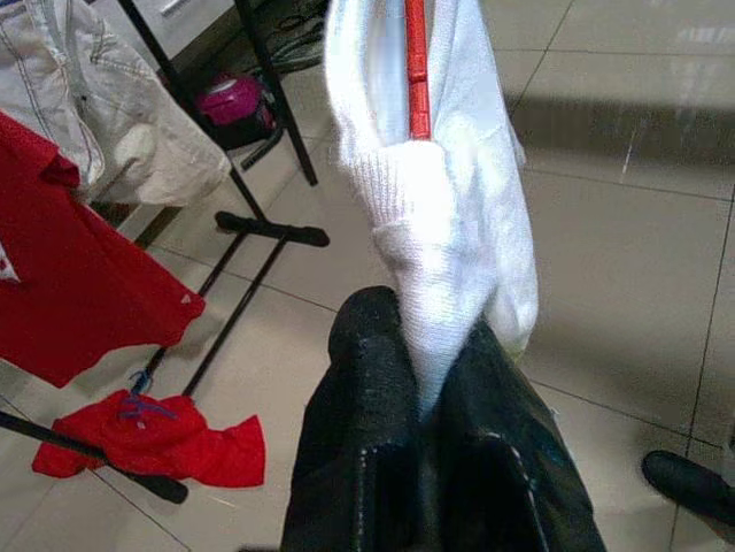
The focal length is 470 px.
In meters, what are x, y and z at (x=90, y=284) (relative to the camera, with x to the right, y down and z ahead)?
(-0.448, 0.015, 0.739)

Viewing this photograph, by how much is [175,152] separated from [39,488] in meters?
0.758

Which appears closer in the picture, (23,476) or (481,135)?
(481,135)

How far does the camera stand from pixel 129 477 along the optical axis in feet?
2.951

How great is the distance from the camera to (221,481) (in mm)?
868

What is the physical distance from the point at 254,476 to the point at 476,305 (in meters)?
0.910

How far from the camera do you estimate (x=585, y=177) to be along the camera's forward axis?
1.102 meters

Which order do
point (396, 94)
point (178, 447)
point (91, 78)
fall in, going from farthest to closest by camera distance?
point (178, 447), point (91, 78), point (396, 94)

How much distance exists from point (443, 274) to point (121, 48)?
31.04 inches

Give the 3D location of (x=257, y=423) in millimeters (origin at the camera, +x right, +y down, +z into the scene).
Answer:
(-224, 295, 922)

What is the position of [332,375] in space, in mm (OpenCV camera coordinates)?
(-5, 14, 65)

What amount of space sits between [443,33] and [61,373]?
3.232 ft

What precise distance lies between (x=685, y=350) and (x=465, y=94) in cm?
91.3

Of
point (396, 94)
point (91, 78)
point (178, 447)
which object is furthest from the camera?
point (178, 447)

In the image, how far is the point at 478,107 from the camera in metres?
0.114

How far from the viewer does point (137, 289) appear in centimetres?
78.3

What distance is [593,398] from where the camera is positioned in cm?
81.9

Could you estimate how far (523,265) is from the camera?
0.117 m

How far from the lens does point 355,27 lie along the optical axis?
8.6 centimetres

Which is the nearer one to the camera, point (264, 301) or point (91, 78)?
point (91, 78)

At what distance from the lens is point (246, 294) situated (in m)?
1.106

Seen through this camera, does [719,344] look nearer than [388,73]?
No
